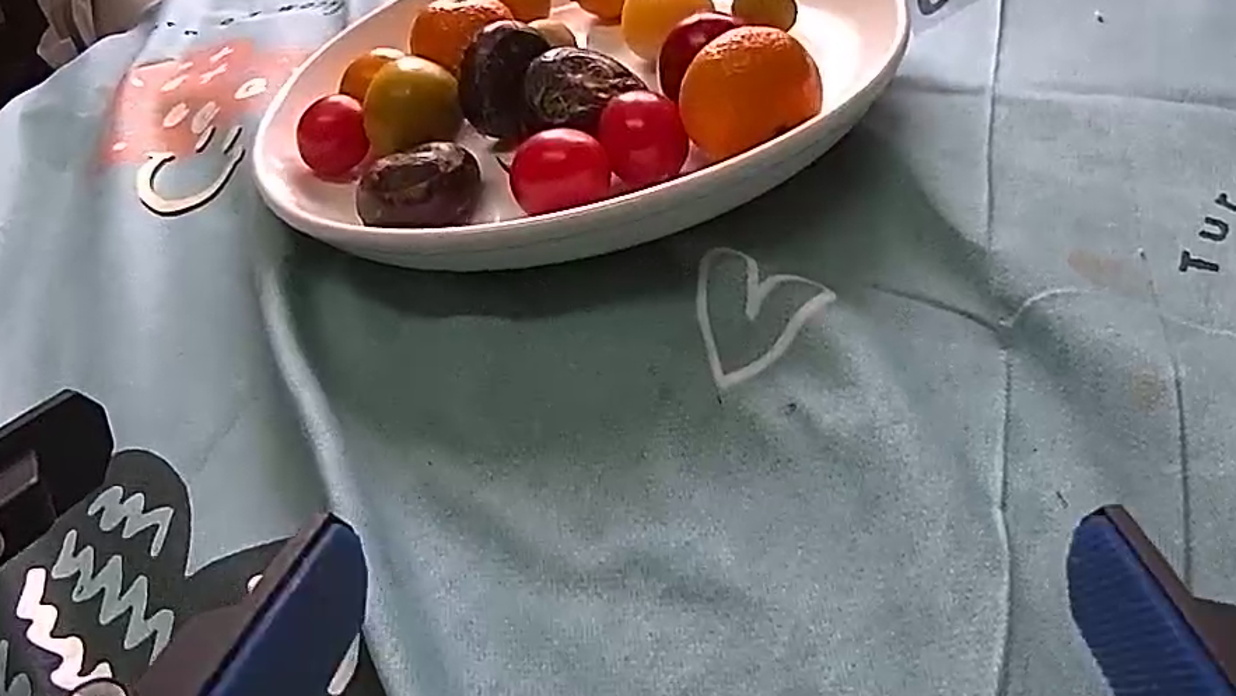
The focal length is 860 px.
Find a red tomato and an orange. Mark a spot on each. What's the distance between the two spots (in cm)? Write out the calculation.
Red tomato: pixel (560, 167), depth ≈ 25.0 cm
Orange: pixel (753, 84), depth ≈ 25.3 cm
Offset in the image plane ≈ 6.2 cm
Depth offset = 25.3 - 25.0 = 0.3 cm
Straight-line distance = √(offset in the image plane² + depth offset²) = √(6.2² + 0.3²) = 6.2 cm
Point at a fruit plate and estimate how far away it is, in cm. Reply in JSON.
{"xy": [847, 3], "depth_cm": 34.0}
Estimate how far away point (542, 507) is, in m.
0.199
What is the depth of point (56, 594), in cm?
18.0
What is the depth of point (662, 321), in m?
0.241
